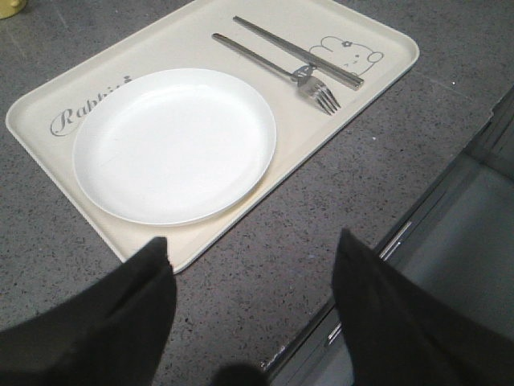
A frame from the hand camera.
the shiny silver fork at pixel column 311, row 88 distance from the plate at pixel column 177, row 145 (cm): 14.4
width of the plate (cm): 18.2
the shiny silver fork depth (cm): 39.5
